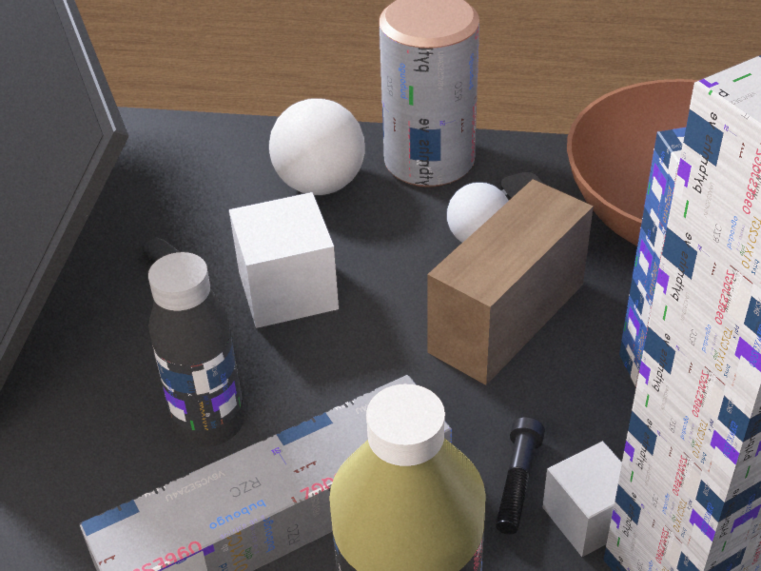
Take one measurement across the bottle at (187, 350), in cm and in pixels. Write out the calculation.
Physical size ~ 4.1 cm
Endpoints: (155, 356), (231, 342)
Apparent size = sqrt((231 - 155)**2 + (356 - 342)**2) = 77 px
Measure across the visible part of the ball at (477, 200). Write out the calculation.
Physical size ~ 3.9 cm
Endpoints: (449, 226), (493, 186)
Apparent size = sqrt((493 - 449)**2 + (226 - 186)**2) = 59 px
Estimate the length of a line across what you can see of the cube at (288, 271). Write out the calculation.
Physical size ~ 7.5 cm
Endpoints: (273, 201), (298, 317)
Apparent size = sqrt((298 - 273)**2 + (317 - 201)**2) = 119 px
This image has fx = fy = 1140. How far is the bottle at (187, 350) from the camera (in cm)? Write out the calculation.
Depth = focal length * physical size / apparent size = 1140 * 4.1 / 77 = 60.7 cm
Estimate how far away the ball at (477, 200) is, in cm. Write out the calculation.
Depth = focal length * physical size / apparent size = 1140 * 3.9 / 59 = 75.4 cm
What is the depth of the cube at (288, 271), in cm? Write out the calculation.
Depth = focal length * physical size / apparent size = 1140 * 7.5 / 119 = 71.8 cm
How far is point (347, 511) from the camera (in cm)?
45.7
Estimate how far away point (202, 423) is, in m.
0.634
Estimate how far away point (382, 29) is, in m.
0.743
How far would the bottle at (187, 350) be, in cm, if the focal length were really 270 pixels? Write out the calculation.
Depth = focal length * physical size / apparent size = 270 * 4.1 / 77 = 14.4 cm
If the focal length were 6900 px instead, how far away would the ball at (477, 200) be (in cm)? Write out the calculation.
Depth = focal length * physical size / apparent size = 6900 * 3.9 / 59 = 456.1 cm
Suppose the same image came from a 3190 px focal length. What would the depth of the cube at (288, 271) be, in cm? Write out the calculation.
Depth = focal length * physical size / apparent size = 3190 * 7.5 / 119 = 201.1 cm
